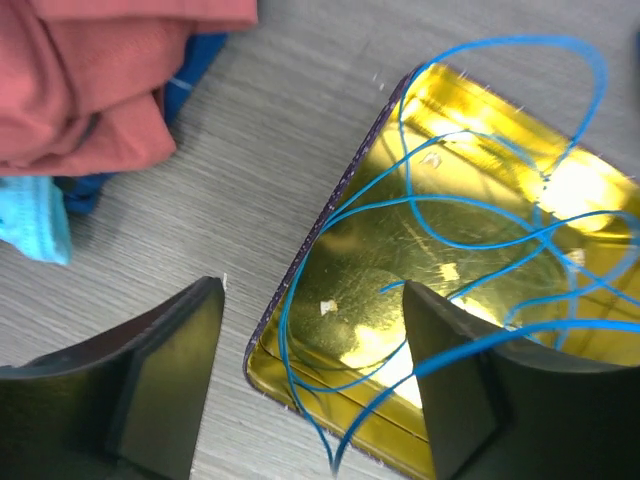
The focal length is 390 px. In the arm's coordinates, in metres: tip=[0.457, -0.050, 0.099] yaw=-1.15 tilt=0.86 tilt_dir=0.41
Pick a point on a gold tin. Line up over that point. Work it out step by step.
Gold tin: pixel (345, 325)
Where the gripper would land: (311, 271)
Error right in the image ≈ 0.019 m
Error up in the image ≈ -0.031 m
Image right, in the arm's axes = (cos(yaw), sin(yaw)) = (cos(-1.15), sin(-1.15)) = (0.408, -0.913)
Image up, in the arm's axes = (-sin(yaw), cos(yaw)) = (0.913, 0.408)
Move = error right × image right + error up × image up = 0.019 × (0.408, -0.913) + (-0.031) × (0.913, 0.408) = (-0.021, -0.030) m
Target = tip + move = (0.457, -0.050) + (-0.021, -0.030) = (0.436, -0.080) m
Length of the move = √((-0.021)² + (-0.030)²) = 0.037 m
Already lined up (within 0.02 m)? 0.037 ≥ 0.02, so no
